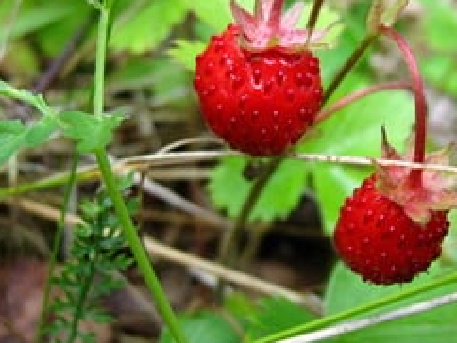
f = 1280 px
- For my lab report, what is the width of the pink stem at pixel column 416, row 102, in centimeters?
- about 0.1 centimeters
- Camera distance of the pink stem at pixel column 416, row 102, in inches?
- about 5.1 inches
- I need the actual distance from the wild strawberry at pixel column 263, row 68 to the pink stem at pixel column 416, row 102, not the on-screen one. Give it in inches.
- about 0.6 inches
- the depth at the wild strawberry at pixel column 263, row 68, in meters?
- about 0.129 meters
